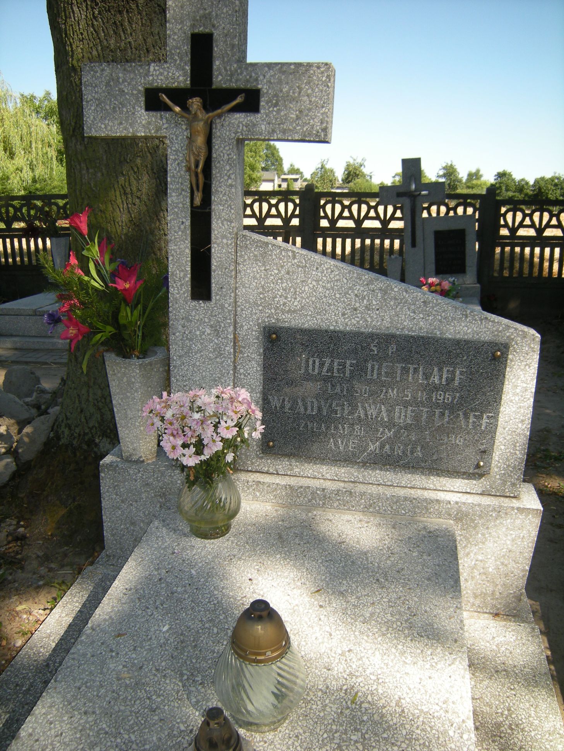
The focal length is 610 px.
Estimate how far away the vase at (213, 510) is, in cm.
139.2
